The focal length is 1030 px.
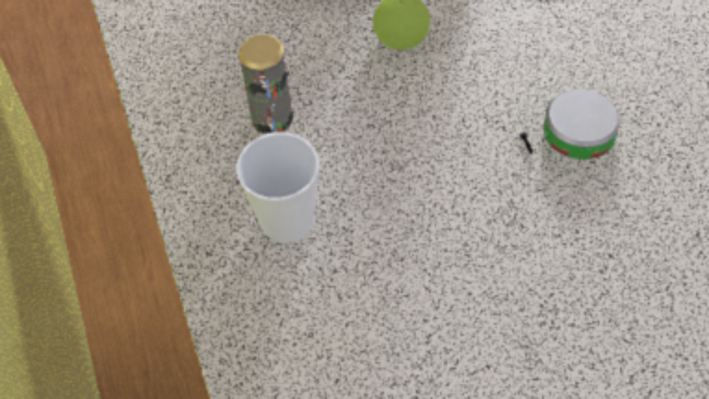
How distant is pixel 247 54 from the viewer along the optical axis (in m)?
1.18

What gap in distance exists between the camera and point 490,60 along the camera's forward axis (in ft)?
4.37

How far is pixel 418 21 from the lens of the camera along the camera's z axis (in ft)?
4.26

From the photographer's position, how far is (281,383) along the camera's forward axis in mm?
1098

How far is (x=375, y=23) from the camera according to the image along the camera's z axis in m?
1.31

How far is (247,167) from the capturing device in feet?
3.76

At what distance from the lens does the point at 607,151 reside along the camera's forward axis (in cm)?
123.7

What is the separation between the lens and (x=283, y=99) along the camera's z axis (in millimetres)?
1228

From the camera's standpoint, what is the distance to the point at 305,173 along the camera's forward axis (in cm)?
117.4
